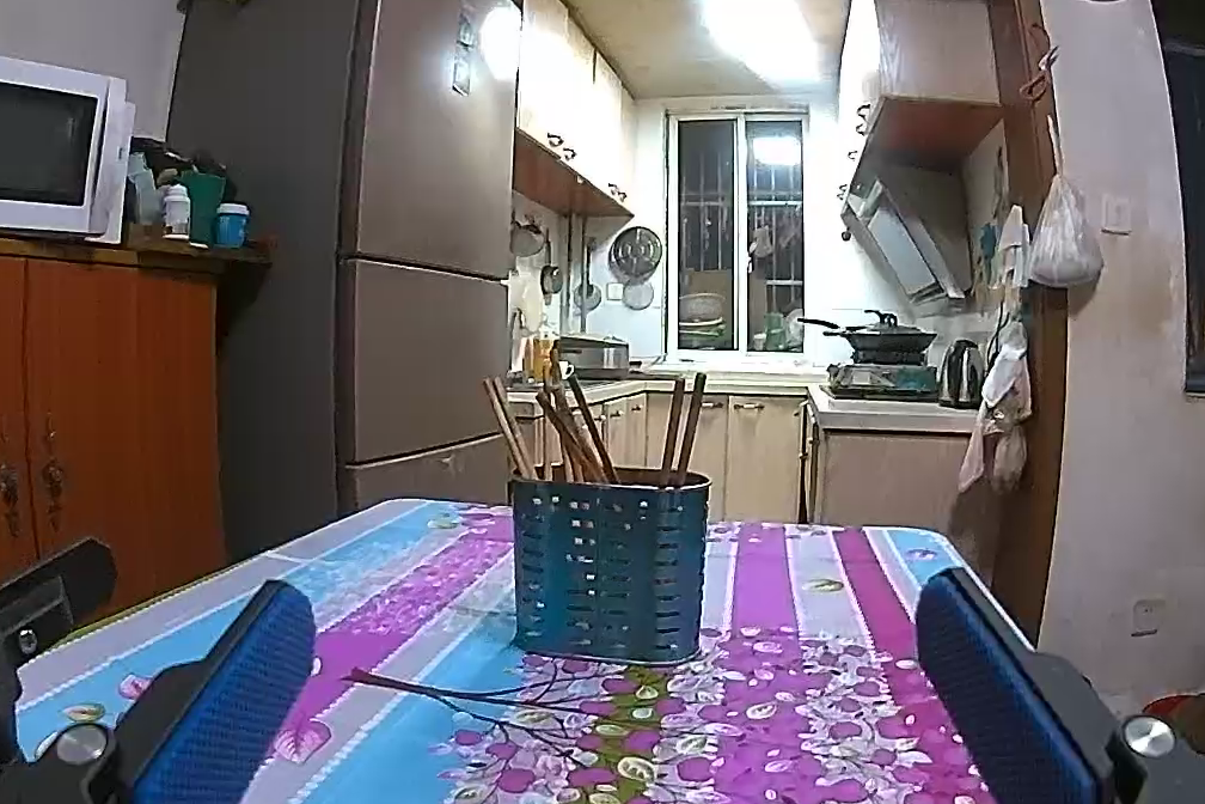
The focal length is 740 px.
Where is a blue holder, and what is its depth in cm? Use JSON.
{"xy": [609, 565], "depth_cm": 52.7}
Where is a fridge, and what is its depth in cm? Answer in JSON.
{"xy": [349, 101], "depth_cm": 115.9}
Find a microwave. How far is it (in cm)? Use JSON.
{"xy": [71, 128], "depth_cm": 77.8}
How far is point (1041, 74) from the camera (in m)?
1.445
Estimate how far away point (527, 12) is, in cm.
230.5
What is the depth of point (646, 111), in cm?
392.0
